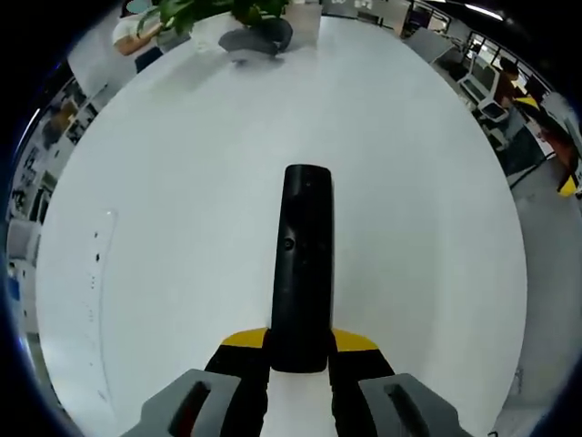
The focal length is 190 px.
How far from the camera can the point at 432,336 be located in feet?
0.402

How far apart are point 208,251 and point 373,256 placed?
132 millimetres

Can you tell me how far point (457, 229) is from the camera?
6.00 inches

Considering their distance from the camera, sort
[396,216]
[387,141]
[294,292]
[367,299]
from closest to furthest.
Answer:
[294,292]
[367,299]
[396,216]
[387,141]

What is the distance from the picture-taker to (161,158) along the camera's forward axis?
17.4 cm

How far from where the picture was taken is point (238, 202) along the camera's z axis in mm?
156

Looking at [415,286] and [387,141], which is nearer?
[415,286]

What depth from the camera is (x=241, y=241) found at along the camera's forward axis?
14.6 cm

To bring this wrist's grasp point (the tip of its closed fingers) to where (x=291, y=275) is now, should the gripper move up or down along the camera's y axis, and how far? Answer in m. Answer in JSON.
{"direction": "up", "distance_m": 0.025}

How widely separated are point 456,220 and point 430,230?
1.84 inches

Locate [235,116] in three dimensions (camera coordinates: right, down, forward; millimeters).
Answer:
(-78, -141, 191)

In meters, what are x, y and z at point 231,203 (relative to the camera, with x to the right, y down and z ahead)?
(-0.059, -0.026, 0.156)

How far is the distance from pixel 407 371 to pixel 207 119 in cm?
34.5

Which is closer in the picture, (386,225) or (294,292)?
(294,292)

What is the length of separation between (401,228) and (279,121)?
16.8cm

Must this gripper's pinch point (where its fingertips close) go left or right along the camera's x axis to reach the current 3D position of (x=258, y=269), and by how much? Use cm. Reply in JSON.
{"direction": "left", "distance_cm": 2.9}

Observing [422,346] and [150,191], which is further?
[150,191]

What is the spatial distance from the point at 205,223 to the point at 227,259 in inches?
1.55

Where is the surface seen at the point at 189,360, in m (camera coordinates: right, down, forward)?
(-0.093, 0.106, 0.115)

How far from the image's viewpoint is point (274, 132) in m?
0.181

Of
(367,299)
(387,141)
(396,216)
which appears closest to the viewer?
(367,299)

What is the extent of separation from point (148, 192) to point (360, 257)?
0.738 ft

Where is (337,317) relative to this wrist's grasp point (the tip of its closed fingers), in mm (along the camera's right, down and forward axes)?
(30, 11, 6)

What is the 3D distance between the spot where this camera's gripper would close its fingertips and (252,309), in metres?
0.034

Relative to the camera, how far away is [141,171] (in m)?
0.170

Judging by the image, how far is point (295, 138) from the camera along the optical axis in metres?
0.178

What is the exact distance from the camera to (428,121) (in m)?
0.203
